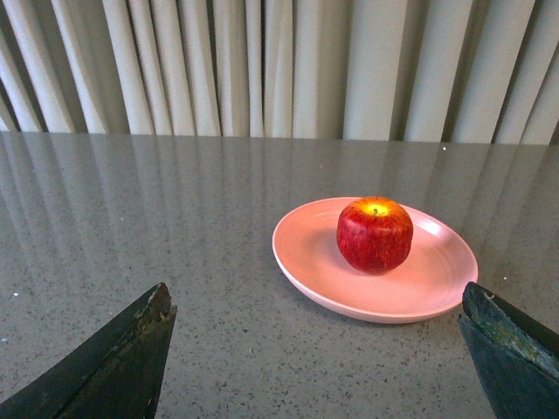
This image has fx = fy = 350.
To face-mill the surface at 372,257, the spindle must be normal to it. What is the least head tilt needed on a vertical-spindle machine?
about 87°

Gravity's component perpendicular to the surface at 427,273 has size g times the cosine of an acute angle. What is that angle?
about 10°

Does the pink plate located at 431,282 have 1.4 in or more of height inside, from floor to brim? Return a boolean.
false

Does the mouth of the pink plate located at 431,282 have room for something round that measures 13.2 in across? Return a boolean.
false

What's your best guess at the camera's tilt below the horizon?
about 28°

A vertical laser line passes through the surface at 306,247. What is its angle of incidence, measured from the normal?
about 13°

